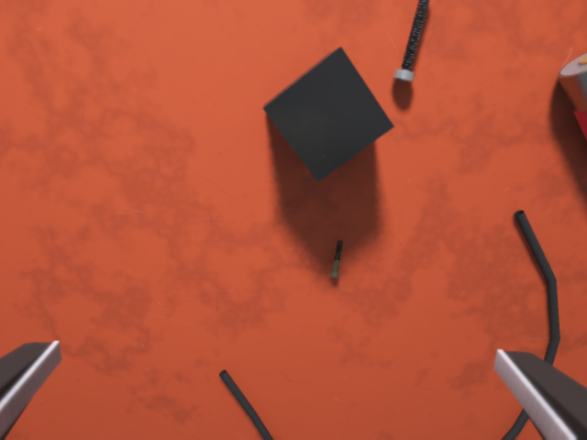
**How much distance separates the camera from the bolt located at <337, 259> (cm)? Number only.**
22.0

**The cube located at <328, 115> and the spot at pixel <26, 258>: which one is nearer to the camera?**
cube located at <328, 115>

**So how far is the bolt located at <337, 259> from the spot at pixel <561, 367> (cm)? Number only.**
14.7

